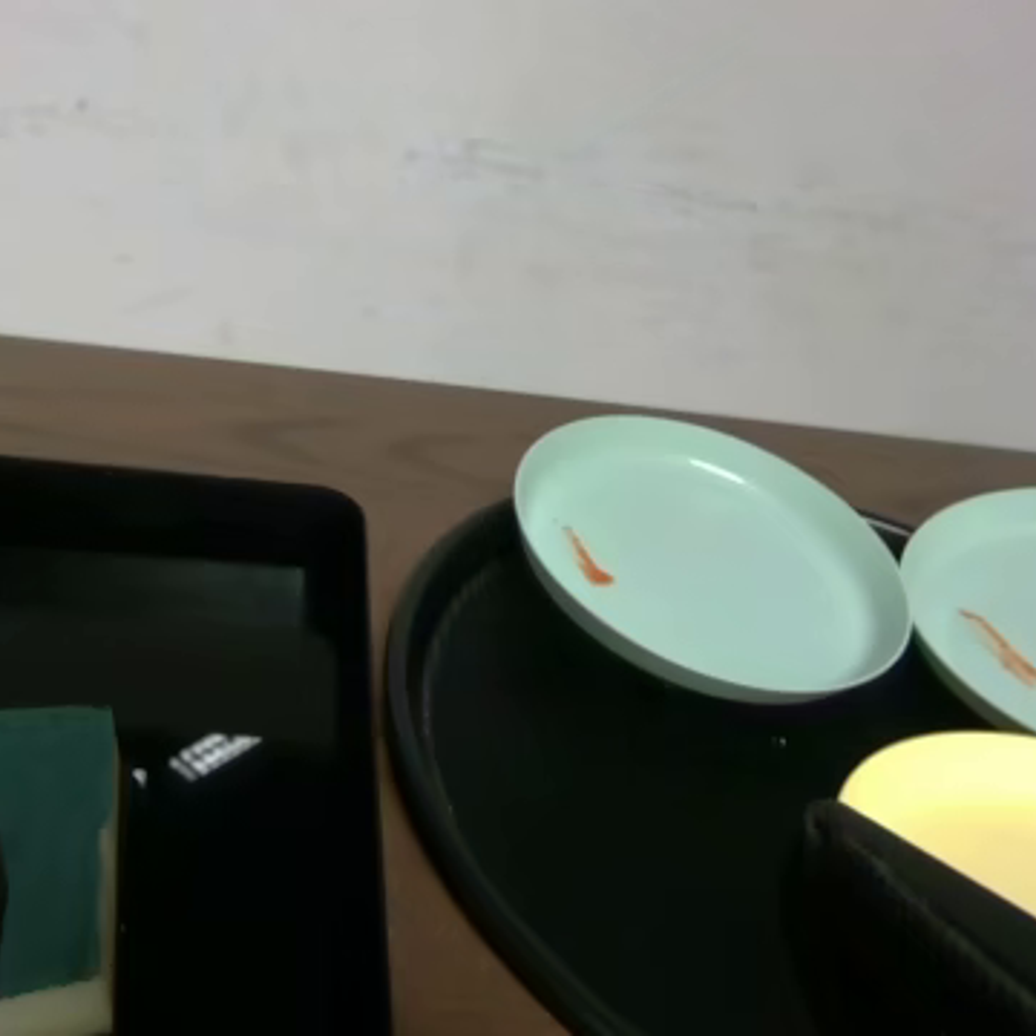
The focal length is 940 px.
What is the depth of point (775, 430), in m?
0.630
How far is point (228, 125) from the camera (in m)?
0.535
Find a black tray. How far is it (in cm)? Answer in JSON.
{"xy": [33, 585], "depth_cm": 38.7}
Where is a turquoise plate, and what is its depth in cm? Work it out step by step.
Location: (712, 562)
Edges: (521, 469), (897, 657)
Size in pixels = √((897 - 521)² + (657 - 469)²) = 420 px
Actual size ≈ 18.1 cm
Depth = focal length · actual size / size in pixels = 940 · 18.1 / 420 = 40.5 cm
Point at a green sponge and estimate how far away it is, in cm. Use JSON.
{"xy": [27, 761], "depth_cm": 27.0}
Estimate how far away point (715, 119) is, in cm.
53.6
